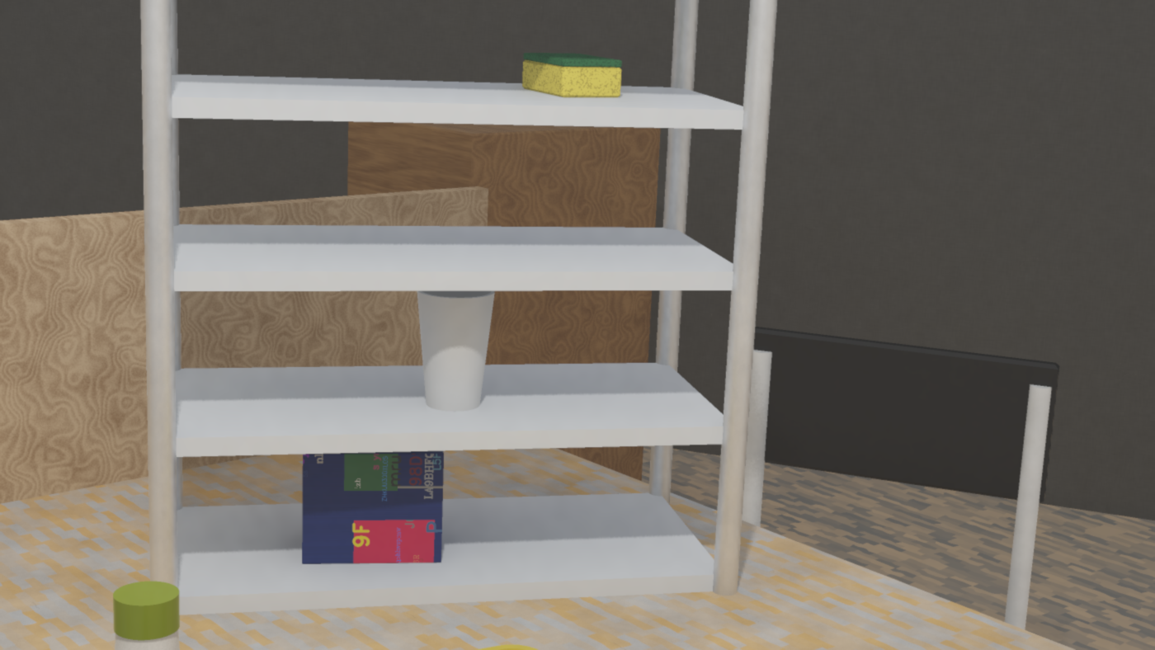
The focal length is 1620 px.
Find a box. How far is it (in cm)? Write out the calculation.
Position in the image: (372, 507)
Edges: (302, 508), (442, 506)
Apparent span = sqrt((442 - 302)^2 + (508 - 506)^2) = 140 px
Real span: about 11.8 cm
Depth = focal length * real span / apparent span = 1620 * 11.8 / 140 = 136.5 cm
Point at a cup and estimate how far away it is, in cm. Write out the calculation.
Position in the image: (454, 346)
Edges: (456, 290), (456, 411)
Apparent span = 411 - 290 = 121 px
Real span: about 10.6 cm
Depth = focal length * real span / apparent span = 1620 * 10.6 / 121 = 141.9 cm
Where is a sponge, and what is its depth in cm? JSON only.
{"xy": [572, 75], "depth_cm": 135.3}
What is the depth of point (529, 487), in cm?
165.5
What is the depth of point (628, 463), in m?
3.748
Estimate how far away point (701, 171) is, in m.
4.428
